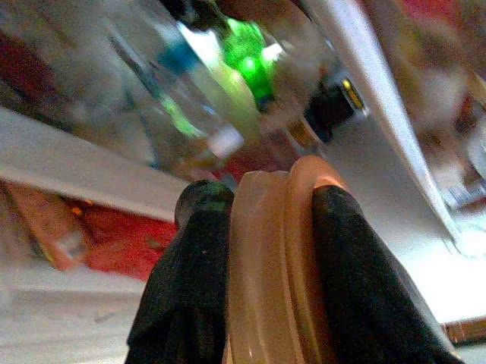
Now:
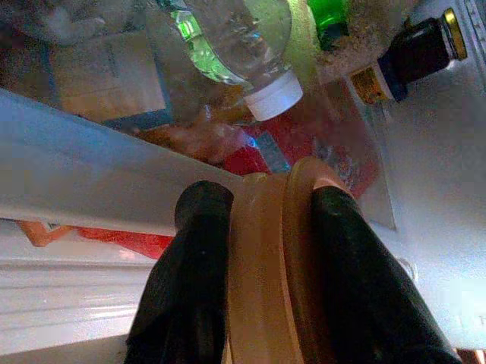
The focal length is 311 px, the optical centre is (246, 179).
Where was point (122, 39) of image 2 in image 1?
[120, 116]
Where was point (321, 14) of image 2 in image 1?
[255, 89]
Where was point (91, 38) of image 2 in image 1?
[101, 117]
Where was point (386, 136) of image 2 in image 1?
hidden
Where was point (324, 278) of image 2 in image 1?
on the gripper
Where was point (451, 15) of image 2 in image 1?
[347, 83]
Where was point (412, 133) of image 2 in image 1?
[343, 167]
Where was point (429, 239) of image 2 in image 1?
hidden
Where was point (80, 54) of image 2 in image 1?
[94, 126]
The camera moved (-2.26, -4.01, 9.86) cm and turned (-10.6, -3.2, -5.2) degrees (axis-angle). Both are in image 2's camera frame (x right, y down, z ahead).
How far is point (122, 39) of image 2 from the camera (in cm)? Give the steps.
In image 1: (120, 116)
Lens distortion: small
Without the rotation = (120, 116) rotated by (10.6, 3.2, 5.2) degrees = (142, 44)
Shift in x = 142 - 122 = 20 px
Pixels from centre = 142 - 246 = -104 px
Depth = (focal length * move right - pixels from centre * move ahead) / shift = (311 * (-2.26) - (-104) * 9.86) / 20 = (-702.86 - (-1025.44)) / 20 = 322.58 / 20 = 16.1 cm
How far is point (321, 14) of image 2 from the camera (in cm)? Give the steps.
In image 1: (255, 89)
Lens distortion: small
Without the rotation = (255, 89) rotated by (10.6, 3.2, 5.2) degrees = (285, 24)
Shift in x = 285 - 321 = -36 px
Pixels from centre = 285 - 246 = 39 px
Depth = (focal length * move right - pixels from centre * move ahead) / shift = (311 * (-2.26) - 39 * 9.86) / (-36) = (-702.86 - 384.54) / (-36) = -1087.4 / (-36) = 30.2 cm
